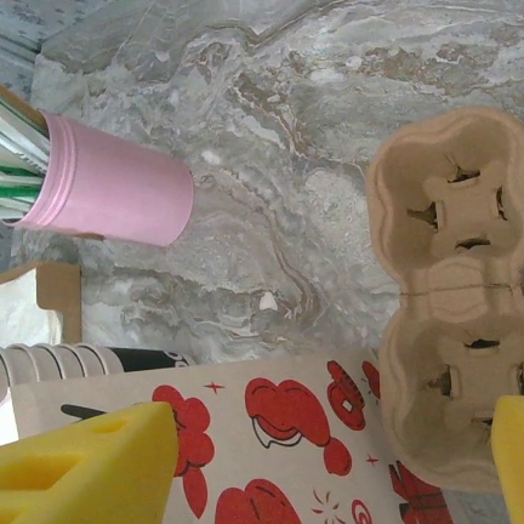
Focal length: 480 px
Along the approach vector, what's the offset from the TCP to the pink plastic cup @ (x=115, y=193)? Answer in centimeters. Approx. 35.5 cm.
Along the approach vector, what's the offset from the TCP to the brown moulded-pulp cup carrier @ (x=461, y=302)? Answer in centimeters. Approx. 15.6 cm.
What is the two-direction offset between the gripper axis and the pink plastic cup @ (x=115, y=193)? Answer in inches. Go 7.9 in left and 3.0 in down.
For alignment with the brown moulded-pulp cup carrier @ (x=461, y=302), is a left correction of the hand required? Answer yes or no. No
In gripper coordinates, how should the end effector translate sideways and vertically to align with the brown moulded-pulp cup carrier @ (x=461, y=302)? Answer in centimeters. Move 7.4 cm right and 7.2 cm down.
